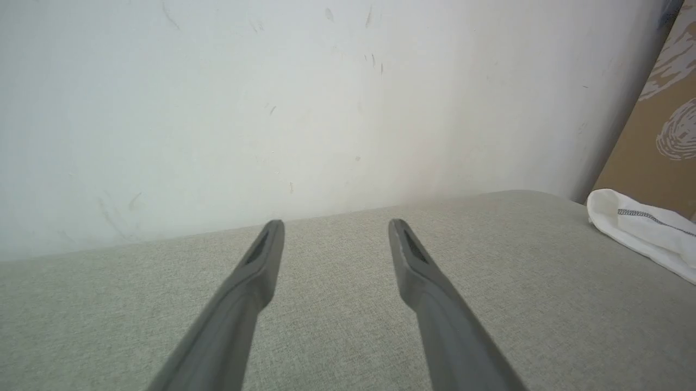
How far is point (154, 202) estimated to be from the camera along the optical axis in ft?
1.24

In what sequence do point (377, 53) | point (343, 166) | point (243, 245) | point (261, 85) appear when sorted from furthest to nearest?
1. point (343, 166)
2. point (377, 53)
3. point (261, 85)
4. point (243, 245)

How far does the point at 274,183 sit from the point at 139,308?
10.88 inches

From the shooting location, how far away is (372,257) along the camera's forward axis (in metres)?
0.26

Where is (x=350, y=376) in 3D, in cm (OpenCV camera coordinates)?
(0.3, 10.6, 15.0)

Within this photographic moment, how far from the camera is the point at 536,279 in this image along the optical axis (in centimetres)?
24.2

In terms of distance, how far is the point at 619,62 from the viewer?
0.72 metres

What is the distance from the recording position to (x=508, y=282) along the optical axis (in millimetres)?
237

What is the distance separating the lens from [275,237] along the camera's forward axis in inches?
3.68

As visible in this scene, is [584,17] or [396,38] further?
[584,17]

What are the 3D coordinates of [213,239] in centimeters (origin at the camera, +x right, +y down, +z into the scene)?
(-14.5, 5.6, 29.5)

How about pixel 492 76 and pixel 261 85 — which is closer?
pixel 261 85

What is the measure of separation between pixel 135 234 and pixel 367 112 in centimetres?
40.4

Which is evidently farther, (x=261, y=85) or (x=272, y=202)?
(x=272, y=202)

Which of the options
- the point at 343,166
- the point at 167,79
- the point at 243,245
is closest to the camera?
the point at 243,245

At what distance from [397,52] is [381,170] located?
0.21 metres

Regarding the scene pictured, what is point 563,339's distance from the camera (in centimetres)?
18.4

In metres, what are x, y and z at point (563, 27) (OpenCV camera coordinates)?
(0.486, -0.362, 0.574)

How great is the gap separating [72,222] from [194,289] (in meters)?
0.29

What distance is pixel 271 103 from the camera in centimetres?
39.0

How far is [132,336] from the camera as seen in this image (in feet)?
0.54

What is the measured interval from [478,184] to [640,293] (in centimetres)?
44.8

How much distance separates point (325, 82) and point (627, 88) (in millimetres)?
1005
